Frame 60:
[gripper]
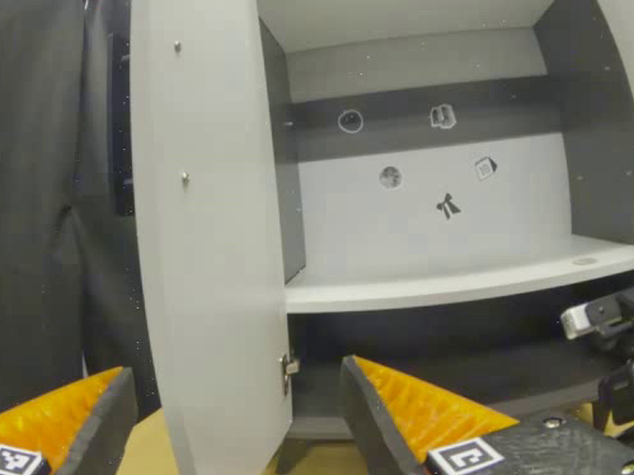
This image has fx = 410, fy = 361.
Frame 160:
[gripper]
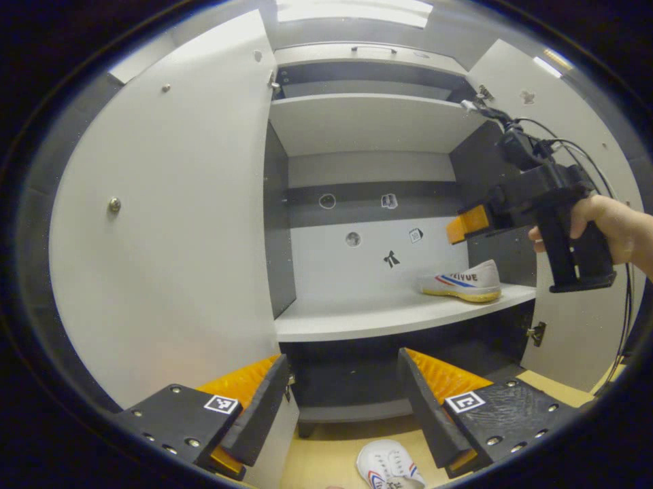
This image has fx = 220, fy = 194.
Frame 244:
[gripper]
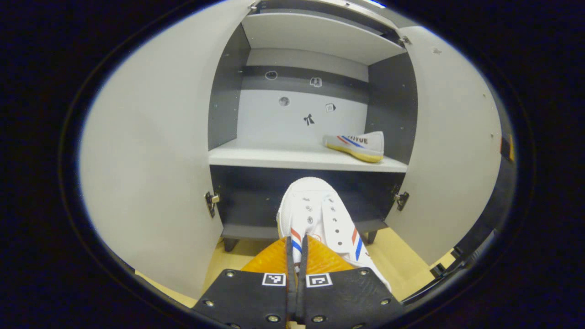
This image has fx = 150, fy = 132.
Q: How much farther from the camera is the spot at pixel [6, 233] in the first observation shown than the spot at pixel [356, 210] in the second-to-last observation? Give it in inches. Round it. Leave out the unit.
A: 7
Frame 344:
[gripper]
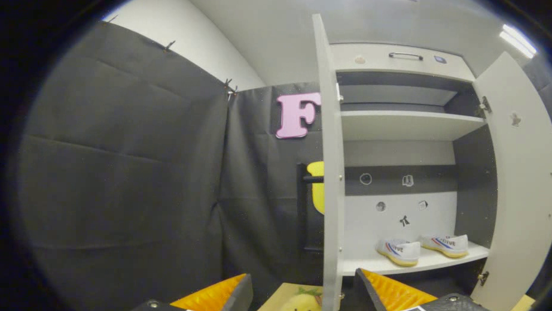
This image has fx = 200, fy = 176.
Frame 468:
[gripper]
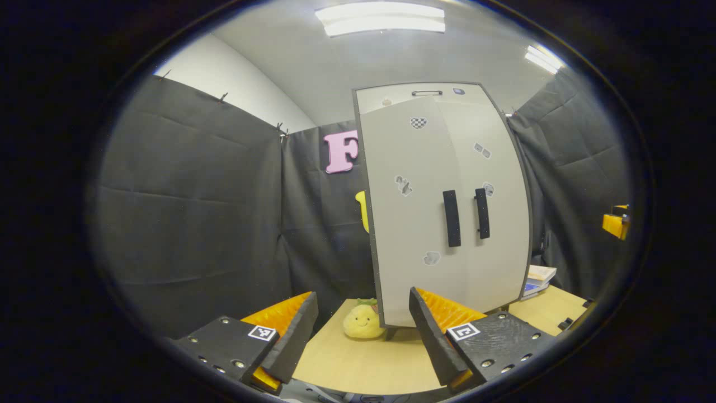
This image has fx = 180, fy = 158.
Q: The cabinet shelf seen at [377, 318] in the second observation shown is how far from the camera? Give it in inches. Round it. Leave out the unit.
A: 13
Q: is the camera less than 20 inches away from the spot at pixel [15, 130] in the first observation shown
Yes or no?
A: no
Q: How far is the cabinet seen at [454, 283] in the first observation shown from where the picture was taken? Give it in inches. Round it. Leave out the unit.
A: 18
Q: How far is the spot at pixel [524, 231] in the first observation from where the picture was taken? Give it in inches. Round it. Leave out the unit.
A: 26
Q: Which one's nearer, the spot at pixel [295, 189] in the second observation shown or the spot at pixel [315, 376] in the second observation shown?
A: spot at pixel [315, 376] in the second observation shown
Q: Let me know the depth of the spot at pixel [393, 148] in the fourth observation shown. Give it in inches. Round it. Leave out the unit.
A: 27
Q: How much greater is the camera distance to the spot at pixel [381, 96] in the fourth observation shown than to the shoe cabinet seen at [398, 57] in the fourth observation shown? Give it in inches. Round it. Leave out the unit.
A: 8
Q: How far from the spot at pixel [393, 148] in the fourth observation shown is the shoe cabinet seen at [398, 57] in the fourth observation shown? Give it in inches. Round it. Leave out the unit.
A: 17
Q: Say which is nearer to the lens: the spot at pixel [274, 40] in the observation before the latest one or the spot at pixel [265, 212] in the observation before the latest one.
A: spot at pixel [265, 212] in the observation before the latest one
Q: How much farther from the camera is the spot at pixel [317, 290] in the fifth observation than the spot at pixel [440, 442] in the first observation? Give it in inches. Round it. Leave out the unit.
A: 39
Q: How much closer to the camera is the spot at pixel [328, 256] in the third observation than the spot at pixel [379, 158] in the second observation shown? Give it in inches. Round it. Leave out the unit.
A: 19
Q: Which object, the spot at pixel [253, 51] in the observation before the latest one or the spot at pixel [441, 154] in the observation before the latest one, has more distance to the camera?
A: spot at pixel [253, 51] in the observation before the latest one
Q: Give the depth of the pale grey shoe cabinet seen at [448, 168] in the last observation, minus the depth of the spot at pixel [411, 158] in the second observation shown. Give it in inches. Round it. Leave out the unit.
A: -4
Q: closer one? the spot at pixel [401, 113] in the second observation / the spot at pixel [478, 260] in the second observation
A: spot at pixel [401, 113] in the second observation
